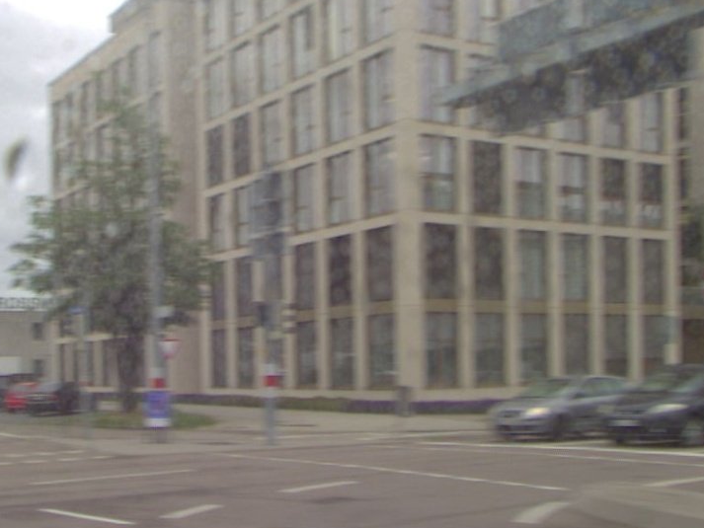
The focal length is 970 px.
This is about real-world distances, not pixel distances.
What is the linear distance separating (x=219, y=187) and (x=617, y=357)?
849 inches

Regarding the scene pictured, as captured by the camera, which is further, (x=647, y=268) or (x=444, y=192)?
(x=647, y=268)

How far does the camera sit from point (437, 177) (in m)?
42.2

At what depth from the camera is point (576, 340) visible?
46.3 m

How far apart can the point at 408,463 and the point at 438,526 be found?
6.98m

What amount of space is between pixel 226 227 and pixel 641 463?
37.6 metres

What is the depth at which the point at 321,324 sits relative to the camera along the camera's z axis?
44704 mm

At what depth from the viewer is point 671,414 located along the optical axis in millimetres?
19327

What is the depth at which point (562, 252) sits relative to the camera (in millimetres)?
46758

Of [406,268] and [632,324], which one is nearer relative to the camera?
[406,268]

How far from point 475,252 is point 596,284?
726 cm

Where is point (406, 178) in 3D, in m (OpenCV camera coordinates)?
(2.05, -3.27, 40.69)

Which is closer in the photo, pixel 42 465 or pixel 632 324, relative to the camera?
pixel 42 465

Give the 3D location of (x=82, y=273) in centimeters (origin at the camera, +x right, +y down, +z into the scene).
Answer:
(-1058, 31, 3733)

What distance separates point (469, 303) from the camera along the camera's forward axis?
42252 millimetres

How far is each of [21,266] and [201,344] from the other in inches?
752

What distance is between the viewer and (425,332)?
41.3 meters

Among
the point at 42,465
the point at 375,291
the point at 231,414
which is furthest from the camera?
the point at 375,291

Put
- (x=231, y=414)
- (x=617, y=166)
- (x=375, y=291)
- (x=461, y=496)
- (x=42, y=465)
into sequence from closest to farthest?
(x=461, y=496) → (x=42, y=465) → (x=231, y=414) → (x=375, y=291) → (x=617, y=166)

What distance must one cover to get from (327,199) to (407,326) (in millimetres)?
7912

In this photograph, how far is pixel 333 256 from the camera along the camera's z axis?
148 feet

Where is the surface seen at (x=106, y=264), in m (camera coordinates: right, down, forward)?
(-8.75, -0.03, 33.97)

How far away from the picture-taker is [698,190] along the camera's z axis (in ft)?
210
